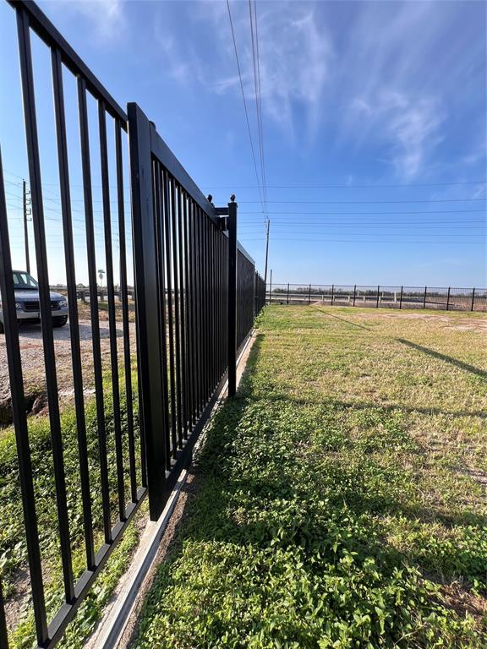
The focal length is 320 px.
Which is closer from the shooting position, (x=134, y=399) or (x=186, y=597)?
(x=186, y=597)

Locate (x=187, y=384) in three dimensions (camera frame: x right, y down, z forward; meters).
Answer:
(-0.38, 0.41, 2.15)

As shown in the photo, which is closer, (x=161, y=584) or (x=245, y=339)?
(x=161, y=584)

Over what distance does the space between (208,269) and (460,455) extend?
2.33 meters

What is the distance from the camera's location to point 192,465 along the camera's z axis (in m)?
2.14

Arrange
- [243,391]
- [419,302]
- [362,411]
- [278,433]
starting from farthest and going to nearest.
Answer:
[419,302] → [243,391] → [362,411] → [278,433]

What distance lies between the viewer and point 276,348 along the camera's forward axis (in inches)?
223

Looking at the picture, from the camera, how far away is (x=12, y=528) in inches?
59.7

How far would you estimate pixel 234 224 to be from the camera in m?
3.13

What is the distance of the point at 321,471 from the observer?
196 centimetres

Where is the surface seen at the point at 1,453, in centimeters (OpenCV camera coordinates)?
(-162, 86, 211)

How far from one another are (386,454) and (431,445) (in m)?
0.44

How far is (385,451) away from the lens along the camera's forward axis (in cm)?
224

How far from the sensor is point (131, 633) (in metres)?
1.09

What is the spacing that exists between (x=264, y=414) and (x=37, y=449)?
170cm

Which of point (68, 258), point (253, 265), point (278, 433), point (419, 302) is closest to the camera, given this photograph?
point (68, 258)

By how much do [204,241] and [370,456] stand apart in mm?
1971

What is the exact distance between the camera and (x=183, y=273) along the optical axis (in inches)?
77.7

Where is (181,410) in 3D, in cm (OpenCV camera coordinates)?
(-40, 55, 203)

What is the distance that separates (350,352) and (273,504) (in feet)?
13.7

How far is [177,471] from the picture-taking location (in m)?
1.80

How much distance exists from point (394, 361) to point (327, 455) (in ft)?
10.8

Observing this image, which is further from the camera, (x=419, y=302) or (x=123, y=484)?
(x=419, y=302)
